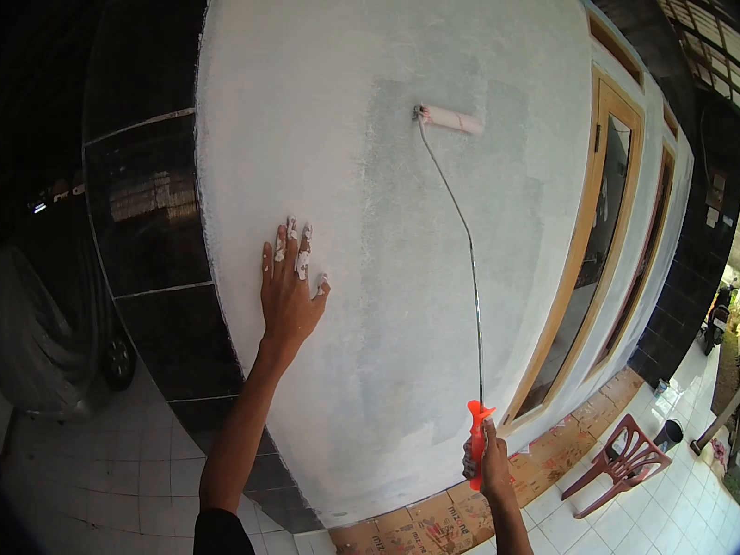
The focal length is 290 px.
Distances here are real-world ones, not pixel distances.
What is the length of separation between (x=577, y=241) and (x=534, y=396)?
1597mm

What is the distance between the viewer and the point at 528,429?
132.4 centimetres

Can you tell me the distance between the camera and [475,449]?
1.142ft

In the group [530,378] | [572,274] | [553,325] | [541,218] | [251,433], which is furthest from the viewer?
[530,378]

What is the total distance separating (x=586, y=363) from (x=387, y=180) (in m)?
1.550

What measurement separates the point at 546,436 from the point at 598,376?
639mm

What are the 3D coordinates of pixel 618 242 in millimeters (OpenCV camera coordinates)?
(955, -143, 783)

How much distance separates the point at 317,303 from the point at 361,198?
166 mm

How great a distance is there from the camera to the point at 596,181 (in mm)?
588

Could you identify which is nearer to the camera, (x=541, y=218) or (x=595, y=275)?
(x=541, y=218)

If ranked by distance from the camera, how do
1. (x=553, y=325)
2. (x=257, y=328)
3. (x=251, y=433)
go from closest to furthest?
1. (x=251, y=433)
2. (x=257, y=328)
3. (x=553, y=325)

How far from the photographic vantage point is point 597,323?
1.001 m

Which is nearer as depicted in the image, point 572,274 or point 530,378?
point 572,274

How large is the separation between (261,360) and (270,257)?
142 millimetres

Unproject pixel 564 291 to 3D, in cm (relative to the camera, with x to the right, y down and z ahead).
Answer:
(60.3, 4.0, 73.7)

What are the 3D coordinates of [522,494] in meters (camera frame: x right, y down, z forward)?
(0.912, 1.330, 1.168)

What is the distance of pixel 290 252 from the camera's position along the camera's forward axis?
381 mm

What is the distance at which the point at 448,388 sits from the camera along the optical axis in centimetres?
72.0

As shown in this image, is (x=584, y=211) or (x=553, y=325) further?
(x=553, y=325)

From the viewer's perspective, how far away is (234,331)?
43.2 cm

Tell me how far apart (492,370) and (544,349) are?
10.41 inches

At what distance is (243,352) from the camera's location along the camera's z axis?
1.494 feet

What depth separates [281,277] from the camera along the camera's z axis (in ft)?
1.237
